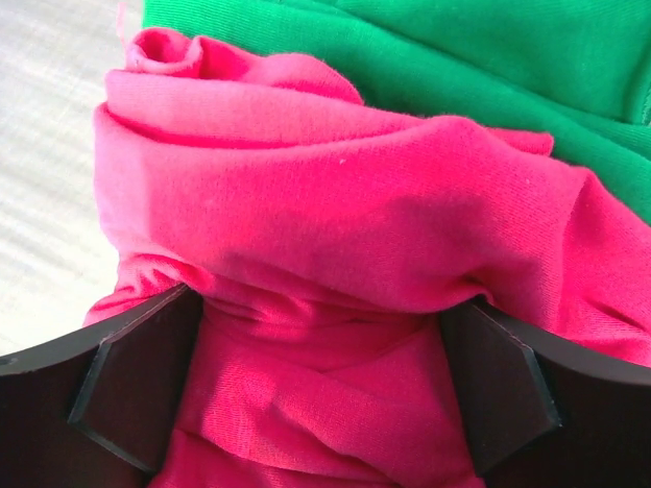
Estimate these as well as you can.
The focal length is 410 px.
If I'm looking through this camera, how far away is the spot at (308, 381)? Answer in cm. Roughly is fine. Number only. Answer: 12
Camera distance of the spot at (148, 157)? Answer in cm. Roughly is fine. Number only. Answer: 10
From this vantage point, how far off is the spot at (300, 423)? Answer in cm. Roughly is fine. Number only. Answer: 11
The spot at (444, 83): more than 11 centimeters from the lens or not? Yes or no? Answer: yes
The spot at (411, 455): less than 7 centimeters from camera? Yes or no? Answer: no
